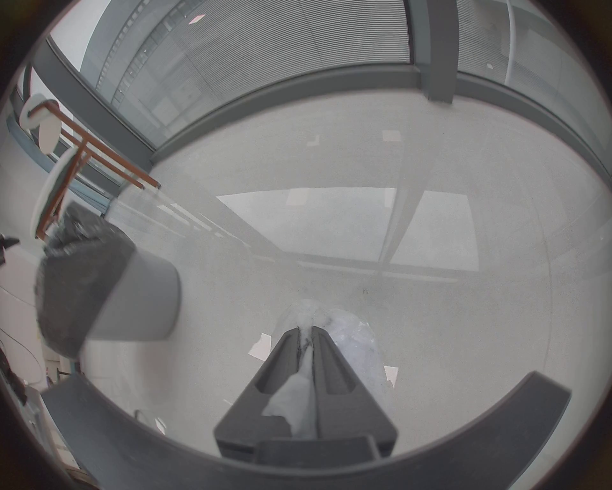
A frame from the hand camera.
Seen from the camera, pixel (238, 112) lies further off than pixel (374, 336) by about 308 mm.
The depth of pixel (214, 118) is 482 mm.
The distance from the camera to pixel (177, 355) is 218 mm.
Pixel (170, 177) lies at roughly 503 mm from the camera.
From the viewpoint of this photo, pixel (334, 289) is 176 mm away.
